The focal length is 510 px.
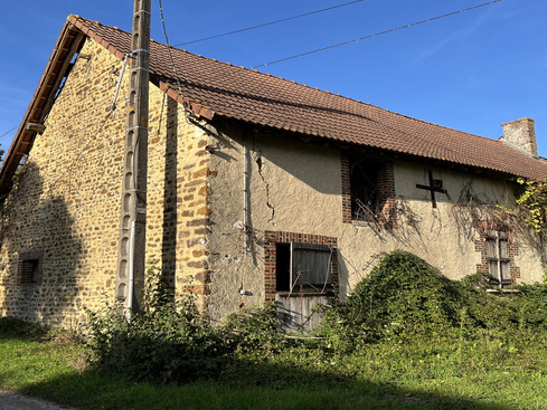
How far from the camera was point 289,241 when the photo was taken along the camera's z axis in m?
9.18

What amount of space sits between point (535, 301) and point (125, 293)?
30.1ft

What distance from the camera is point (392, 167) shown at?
11147mm

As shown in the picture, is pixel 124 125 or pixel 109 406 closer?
pixel 109 406

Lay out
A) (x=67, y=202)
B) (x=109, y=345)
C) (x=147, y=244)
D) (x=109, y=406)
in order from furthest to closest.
(x=67, y=202)
(x=147, y=244)
(x=109, y=345)
(x=109, y=406)

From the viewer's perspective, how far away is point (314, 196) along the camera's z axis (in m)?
9.71

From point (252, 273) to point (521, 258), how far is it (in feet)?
27.3

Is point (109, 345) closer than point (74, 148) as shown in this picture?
Yes

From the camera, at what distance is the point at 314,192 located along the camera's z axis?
971 cm

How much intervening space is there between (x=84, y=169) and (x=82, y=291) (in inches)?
104

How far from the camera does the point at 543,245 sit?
1387 centimetres

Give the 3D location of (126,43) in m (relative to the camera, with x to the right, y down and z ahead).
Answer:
(-3.22, -3.57, 11.31)

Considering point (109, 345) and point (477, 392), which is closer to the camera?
point (477, 392)

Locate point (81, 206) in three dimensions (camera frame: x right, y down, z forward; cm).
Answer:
(-406, 2, 1096)

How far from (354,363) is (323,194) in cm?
341

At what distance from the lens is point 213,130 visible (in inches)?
341

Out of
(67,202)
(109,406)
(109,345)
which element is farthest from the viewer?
(67,202)

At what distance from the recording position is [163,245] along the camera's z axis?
8975 mm

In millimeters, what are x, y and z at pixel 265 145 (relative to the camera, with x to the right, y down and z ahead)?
(-138, -1070, 9238)

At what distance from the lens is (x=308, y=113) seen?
11.2 meters

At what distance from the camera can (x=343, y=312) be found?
948 cm

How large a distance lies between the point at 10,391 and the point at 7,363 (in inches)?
61.6

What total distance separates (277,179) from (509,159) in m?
10.7
